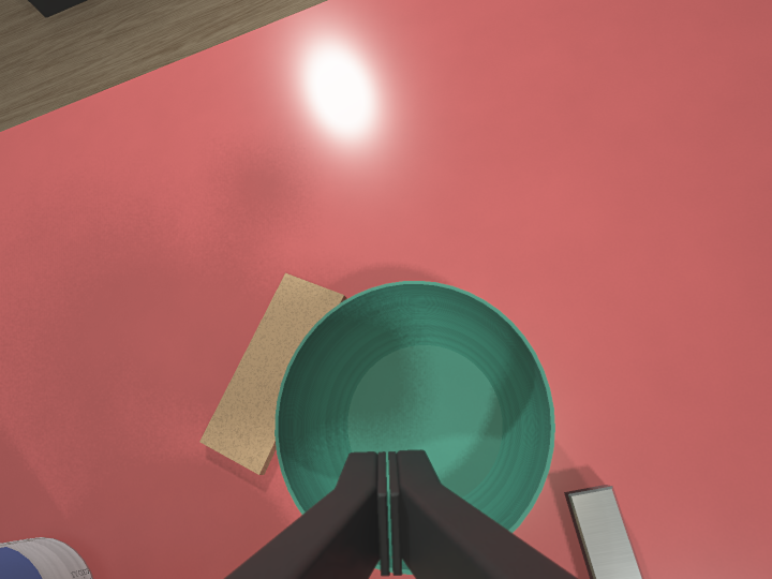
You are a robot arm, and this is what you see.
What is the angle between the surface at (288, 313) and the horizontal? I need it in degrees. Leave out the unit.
0

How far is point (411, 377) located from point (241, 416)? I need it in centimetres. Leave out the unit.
7.7

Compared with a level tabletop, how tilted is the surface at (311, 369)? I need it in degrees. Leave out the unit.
75

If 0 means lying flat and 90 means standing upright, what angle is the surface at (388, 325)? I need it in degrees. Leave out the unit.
61

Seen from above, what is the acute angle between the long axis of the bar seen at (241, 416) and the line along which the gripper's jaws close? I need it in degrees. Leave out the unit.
64

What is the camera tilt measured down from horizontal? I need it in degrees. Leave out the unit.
67

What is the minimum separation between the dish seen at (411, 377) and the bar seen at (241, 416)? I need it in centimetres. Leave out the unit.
1.6

